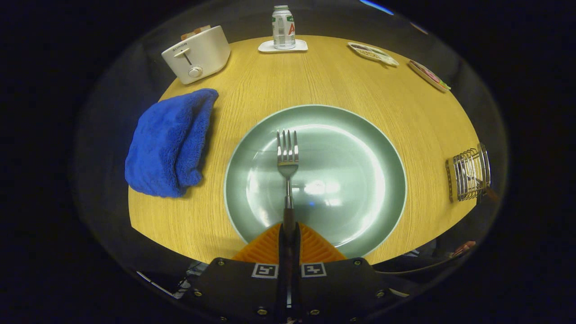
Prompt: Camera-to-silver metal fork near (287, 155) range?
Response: ~16.9 centimetres

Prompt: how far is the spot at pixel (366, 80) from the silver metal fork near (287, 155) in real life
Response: ~27.0 centimetres

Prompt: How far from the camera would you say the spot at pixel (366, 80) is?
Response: ~23.6 centimetres

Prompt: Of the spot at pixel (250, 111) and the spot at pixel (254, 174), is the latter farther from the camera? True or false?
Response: false

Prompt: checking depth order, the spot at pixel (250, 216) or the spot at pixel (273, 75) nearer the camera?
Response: the spot at pixel (250, 216)

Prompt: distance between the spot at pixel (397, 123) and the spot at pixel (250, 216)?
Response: ~28.0 centimetres

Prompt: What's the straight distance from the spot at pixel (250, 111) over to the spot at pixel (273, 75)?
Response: ~12.2 centimetres

